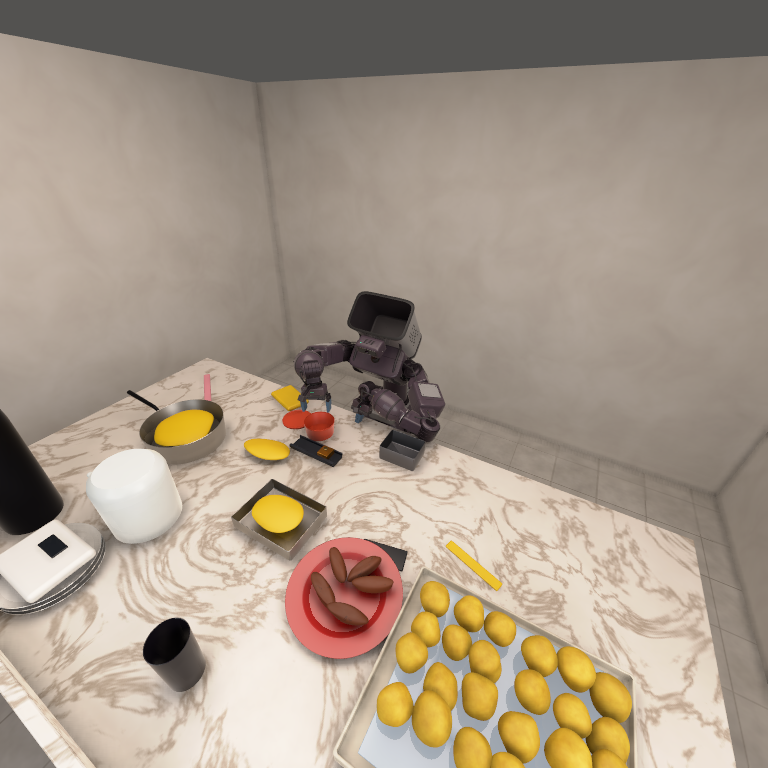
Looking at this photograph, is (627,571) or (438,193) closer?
(627,571)

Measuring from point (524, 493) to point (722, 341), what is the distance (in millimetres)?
1722

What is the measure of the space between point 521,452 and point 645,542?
1.603 meters

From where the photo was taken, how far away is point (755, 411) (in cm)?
223.2

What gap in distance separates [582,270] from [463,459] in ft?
5.125

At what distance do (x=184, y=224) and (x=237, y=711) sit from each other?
9.269 feet

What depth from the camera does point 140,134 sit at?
2227mm

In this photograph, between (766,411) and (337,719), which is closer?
(337,719)

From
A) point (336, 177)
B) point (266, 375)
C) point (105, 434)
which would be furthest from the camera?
point (266, 375)

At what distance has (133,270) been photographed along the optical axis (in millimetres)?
2412

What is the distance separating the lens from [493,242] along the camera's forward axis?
2.503 meters

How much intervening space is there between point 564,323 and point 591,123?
1146 mm

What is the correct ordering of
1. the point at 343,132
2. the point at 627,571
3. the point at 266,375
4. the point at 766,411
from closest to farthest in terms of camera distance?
1. the point at 627,571
2. the point at 766,411
3. the point at 343,132
4. the point at 266,375

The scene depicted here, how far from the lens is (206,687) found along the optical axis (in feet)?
3.055

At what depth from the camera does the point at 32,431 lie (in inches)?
85.70

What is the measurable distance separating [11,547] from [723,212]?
3.342 m

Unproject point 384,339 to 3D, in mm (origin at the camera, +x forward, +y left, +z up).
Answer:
(1913, -3, 234)

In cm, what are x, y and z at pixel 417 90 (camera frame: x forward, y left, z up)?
(229.8, -21.2, 185.7)

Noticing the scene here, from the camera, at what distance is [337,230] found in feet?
10.012

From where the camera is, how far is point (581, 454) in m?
2.909

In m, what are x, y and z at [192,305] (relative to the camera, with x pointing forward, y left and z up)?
(2.860, 1.508, 0.618)

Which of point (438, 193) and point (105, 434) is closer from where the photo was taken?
point (105, 434)

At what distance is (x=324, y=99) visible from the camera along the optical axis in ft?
8.531
